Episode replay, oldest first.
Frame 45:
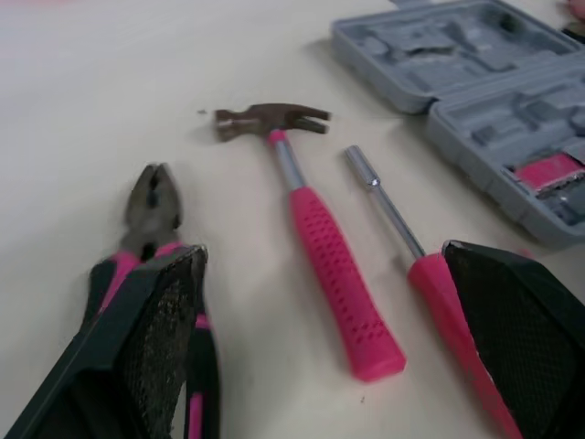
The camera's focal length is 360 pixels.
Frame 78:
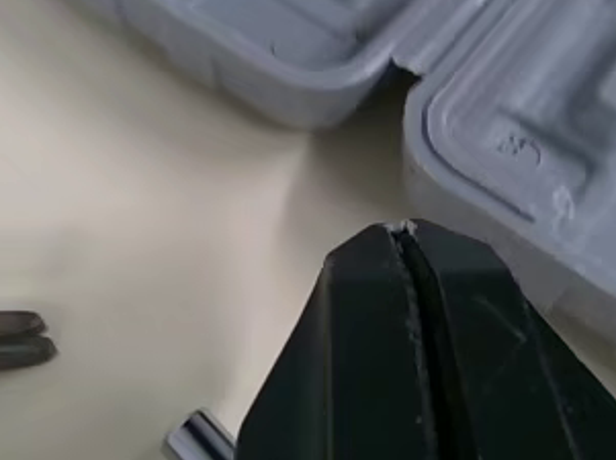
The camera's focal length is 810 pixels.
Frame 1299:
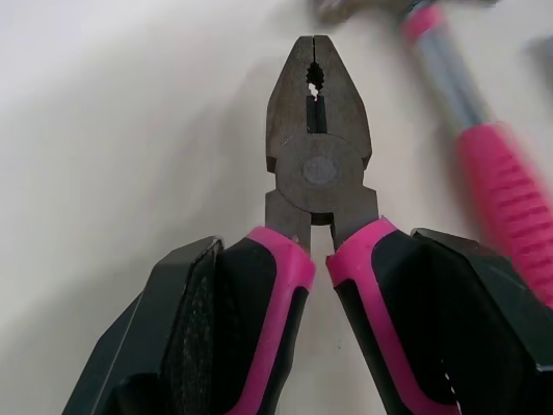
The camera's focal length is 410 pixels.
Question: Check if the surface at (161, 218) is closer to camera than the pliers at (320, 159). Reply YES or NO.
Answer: NO.

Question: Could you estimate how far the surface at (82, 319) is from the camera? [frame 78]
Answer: The depth is 142 millimetres.

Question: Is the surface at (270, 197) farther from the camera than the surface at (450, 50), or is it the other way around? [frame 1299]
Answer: That's the surface at (450, 50).

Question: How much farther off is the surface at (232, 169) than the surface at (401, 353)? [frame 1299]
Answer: The surface at (232, 169) sits 61 millimetres further back.

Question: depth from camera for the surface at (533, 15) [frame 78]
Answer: It's roughly 170 millimetres from the lens.

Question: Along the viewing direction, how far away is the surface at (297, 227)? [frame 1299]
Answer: Its depth is about 93 millimetres.

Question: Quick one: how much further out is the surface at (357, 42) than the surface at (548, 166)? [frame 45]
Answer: Around 96 millimetres, I think.

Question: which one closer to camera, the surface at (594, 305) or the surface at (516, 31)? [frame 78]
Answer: The surface at (594, 305).

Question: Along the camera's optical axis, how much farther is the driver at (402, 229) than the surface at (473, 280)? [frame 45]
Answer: About 100 millimetres further away.

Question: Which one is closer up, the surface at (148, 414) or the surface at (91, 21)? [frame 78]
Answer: The surface at (148, 414) sits closer.

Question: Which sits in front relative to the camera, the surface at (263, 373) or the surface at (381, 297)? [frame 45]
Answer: The surface at (263, 373) is closer.

